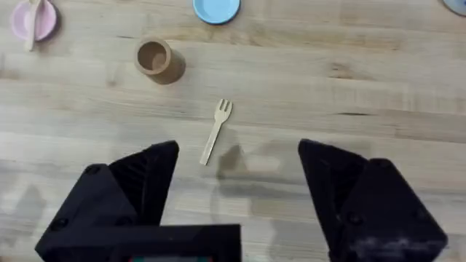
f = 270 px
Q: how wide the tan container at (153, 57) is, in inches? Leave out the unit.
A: 2.1
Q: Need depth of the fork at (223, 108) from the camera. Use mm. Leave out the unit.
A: 437
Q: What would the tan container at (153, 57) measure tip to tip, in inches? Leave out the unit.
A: 3.1
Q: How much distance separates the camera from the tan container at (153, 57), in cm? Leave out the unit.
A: 42.8
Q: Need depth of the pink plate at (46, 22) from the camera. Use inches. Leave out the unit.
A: 18.2
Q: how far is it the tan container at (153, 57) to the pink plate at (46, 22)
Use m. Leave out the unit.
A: 0.211
